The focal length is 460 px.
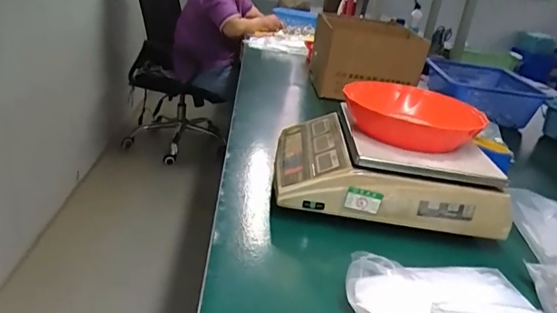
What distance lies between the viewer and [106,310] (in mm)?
1705

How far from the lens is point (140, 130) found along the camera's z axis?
2.674m

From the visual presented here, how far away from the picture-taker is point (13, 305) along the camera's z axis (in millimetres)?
1623

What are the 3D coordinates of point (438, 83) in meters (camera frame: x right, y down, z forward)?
(0.527, -0.240, 1.515)

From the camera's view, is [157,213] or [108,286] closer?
[108,286]

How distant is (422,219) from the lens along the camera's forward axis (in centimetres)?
62.7

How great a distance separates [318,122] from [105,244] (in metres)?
1.373

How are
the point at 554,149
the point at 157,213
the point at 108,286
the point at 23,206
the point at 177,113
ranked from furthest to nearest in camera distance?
1. the point at 177,113
2. the point at 157,213
3. the point at 108,286
4. the point at 23,206
5. the point at 554,149

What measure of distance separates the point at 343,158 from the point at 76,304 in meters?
1.443

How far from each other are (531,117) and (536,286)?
0.802 meters

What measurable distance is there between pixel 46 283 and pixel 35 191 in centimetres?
39.3

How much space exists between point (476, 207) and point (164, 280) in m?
1.447

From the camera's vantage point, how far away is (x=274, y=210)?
636mm

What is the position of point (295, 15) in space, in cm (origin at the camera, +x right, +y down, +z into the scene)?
(7.7, -62.0, 202.6)

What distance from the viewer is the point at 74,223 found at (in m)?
1.888

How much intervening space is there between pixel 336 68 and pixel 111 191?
4.374 ft

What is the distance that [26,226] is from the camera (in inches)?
60.89

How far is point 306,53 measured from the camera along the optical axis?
170.3 cm

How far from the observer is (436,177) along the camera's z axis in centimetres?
60.2

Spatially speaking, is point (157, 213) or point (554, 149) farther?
point (157, 213)

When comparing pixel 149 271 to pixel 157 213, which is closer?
pixel 149 271

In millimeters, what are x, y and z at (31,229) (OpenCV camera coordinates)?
(-868, 256, 1616)

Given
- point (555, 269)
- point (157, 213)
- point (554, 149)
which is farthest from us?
point (157, 213)
